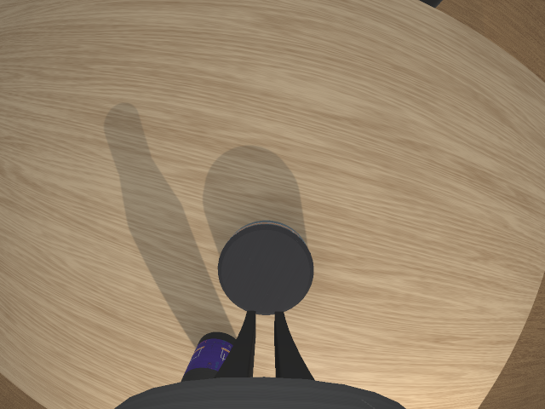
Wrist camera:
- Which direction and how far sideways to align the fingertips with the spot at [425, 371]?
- right 8.2 in
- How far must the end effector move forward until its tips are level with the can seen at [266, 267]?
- around 3.8 in
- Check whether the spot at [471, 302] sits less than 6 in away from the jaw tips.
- no
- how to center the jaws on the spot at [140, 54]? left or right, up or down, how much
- left 5.5 in / up 8.9 in
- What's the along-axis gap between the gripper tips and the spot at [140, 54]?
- around 4.9 in
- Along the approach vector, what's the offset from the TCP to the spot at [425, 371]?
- around 5.4 in
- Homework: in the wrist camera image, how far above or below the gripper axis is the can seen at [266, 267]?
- up 0.2 in
